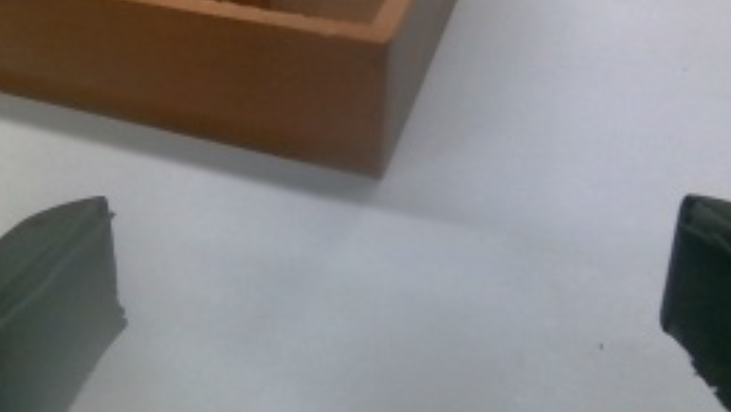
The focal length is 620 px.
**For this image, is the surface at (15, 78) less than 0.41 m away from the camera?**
Yes

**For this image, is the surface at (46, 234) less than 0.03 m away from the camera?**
No

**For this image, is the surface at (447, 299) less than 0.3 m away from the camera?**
Yes

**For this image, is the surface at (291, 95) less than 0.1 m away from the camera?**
No

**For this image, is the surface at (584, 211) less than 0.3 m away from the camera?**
Yes

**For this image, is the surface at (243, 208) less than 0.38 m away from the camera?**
Yes

